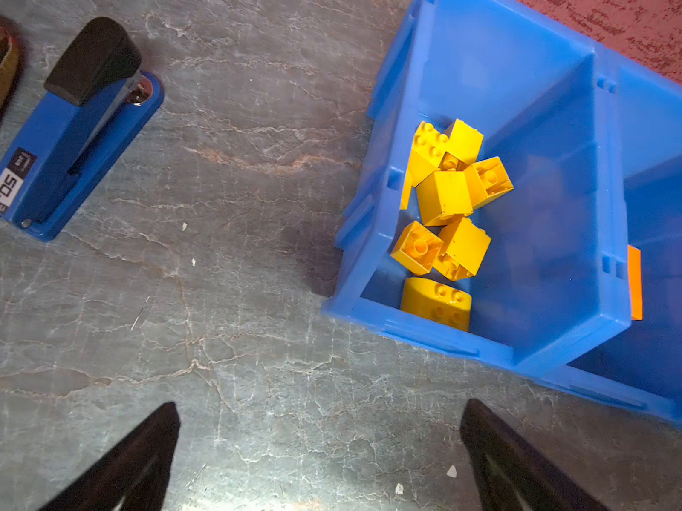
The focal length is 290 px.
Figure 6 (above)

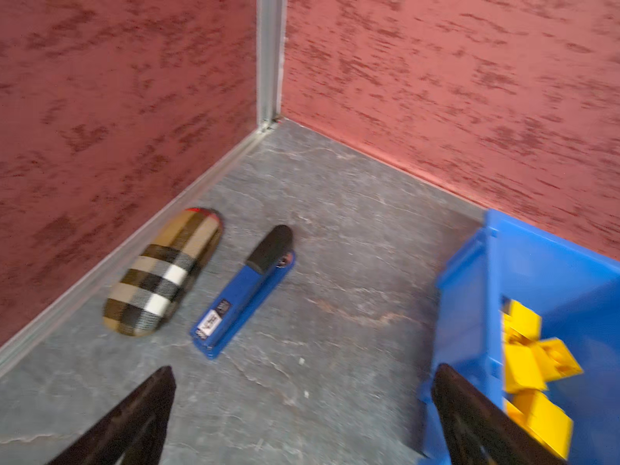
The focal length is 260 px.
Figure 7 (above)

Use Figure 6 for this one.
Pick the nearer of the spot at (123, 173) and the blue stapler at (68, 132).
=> The blue stapler at (68, 132).
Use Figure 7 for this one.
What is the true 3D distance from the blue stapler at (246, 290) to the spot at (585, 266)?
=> 35.7 cm.
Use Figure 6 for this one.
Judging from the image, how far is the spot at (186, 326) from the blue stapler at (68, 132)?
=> 14.6 cm.
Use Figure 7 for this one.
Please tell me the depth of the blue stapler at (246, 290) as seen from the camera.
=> 26.9 cm.
